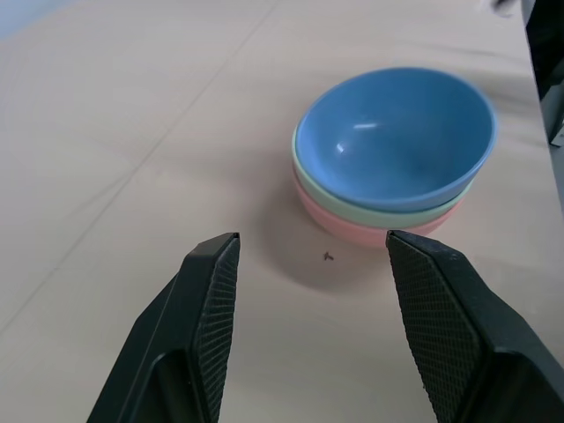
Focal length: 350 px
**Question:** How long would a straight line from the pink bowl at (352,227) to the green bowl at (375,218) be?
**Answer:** Approx. 0.8 inches

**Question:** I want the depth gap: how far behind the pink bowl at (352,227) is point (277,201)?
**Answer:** Approx. 2.9 inches

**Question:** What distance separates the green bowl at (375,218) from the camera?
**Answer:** Approx. 8.8 inches

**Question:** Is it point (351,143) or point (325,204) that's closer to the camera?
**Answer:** Point (325,204)

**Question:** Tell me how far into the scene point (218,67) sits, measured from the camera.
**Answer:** Approx. 18.2 inches

